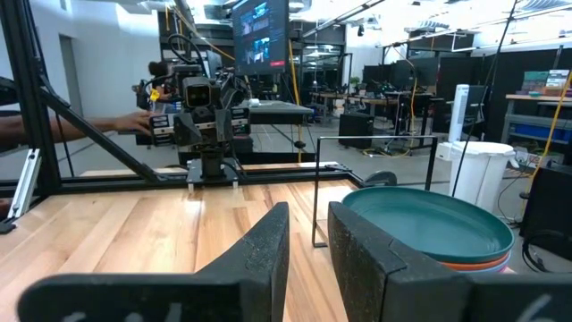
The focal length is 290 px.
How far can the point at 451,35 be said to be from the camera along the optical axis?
4.813m

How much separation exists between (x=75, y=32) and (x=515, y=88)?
660.3 cm

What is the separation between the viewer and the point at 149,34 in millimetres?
4865

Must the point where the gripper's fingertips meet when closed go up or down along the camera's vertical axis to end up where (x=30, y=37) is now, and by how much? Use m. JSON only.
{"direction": "up", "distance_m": 0.264}

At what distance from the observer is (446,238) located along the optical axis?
365 millimetres

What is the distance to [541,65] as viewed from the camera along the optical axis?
3475mm

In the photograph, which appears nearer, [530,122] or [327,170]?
[327,170]

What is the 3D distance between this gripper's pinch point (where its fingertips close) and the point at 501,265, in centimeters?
30.1

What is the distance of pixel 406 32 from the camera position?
501.2cm

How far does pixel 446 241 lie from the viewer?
0.356 metres

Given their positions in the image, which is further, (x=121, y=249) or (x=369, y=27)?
(x=369, y=27)

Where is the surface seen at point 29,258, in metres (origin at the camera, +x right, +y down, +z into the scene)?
(-0.371, 0.140, 0.416)

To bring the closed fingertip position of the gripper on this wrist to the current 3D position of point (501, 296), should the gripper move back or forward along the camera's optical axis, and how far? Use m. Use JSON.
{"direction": "back", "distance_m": 0.074}

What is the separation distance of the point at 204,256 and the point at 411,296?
0.428 metres

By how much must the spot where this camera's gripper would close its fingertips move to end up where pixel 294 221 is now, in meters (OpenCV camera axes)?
(0.008, 0.094, 0.447)

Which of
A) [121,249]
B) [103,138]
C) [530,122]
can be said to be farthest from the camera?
[530,122]

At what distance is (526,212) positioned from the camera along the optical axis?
186.8cm

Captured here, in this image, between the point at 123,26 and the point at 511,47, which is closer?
the point at 511,47

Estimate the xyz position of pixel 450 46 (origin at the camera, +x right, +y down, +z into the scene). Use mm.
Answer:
(2811, -1958, 4849)

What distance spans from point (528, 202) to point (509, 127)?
2.350 m

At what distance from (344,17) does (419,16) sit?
1.273m

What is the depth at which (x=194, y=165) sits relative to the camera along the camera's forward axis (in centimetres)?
76.4

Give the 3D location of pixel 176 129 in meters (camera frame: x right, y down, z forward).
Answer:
(-0.190, -0.059, 0.508)

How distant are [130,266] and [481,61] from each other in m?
4.976

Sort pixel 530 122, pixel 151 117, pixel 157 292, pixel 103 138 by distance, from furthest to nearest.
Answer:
1. pixel 530 122
2. pixel 103 138
3. pixel 151 117
4. pixel 157 292

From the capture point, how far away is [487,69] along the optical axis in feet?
13.169

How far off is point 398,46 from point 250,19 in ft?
13.917
